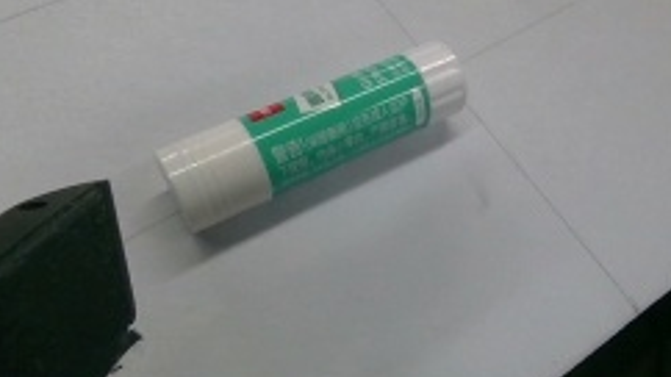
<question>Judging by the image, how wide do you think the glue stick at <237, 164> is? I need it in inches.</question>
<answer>0.9 inches</answer>
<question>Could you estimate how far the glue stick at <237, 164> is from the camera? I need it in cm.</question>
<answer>16.8 centimeters</answer>
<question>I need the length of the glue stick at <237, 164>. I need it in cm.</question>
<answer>9.5 centimeters</answer>
